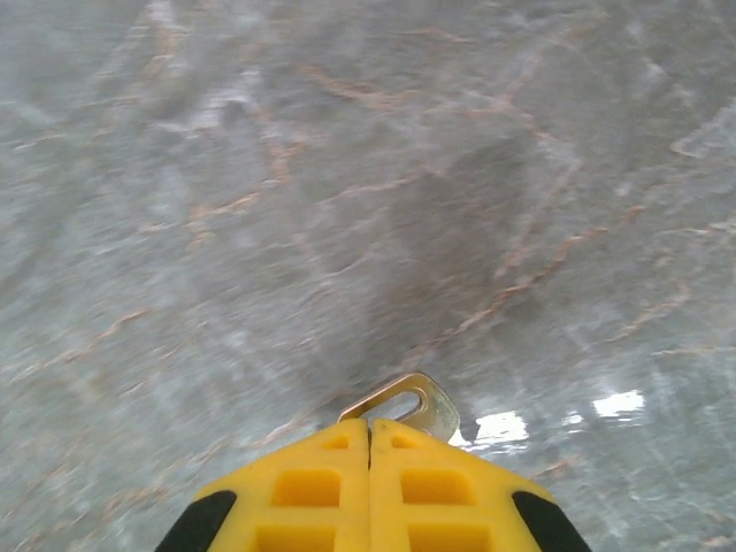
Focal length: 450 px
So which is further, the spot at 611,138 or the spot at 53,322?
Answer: The spot at 53,322
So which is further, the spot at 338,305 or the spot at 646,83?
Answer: The spot at 338,305
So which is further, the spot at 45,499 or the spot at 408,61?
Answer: The spot at 45,499
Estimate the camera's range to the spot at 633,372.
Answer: About 117 millimetres
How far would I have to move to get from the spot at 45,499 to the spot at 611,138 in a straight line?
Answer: About 224 millimetres
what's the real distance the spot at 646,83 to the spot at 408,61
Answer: About 57 millimetres
